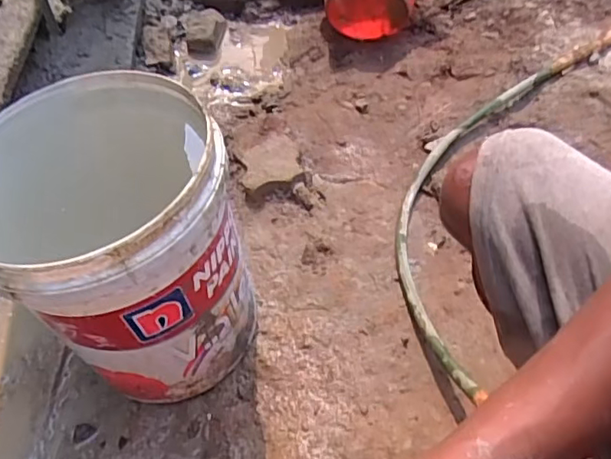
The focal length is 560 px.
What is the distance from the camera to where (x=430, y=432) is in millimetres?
719

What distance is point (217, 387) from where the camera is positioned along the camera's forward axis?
0.81m

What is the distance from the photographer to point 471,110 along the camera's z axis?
1.08m

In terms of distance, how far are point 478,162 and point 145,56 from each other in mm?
1018

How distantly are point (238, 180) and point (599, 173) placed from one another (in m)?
0.67

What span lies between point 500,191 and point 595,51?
86.4 centimetres

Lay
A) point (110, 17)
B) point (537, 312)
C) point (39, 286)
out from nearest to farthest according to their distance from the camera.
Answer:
point (537, 312) < point (39, 286) < point (110, 17)

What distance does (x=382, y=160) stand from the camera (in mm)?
1038

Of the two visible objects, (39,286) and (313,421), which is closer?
(39,286)

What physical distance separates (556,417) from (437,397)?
0.43m

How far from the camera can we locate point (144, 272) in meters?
0.54

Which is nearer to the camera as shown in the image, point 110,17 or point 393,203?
point 393,203

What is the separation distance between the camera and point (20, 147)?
0.65 m

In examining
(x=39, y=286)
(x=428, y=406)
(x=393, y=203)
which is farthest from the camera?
(x=393, y=203)

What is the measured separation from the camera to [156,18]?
4.456ft

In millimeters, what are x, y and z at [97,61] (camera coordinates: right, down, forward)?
(-459, -370, 1220)

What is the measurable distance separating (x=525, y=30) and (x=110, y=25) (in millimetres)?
943

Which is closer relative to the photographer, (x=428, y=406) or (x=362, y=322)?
(x=428, y=406)

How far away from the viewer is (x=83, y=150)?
68.7cm

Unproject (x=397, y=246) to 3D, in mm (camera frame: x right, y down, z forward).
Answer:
(140, 25, 873)

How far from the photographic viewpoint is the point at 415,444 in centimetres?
71.2

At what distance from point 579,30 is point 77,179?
3.485 feet

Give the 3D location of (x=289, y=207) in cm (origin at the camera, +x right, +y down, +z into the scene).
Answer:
(-2.8, -3.7, 96.5)
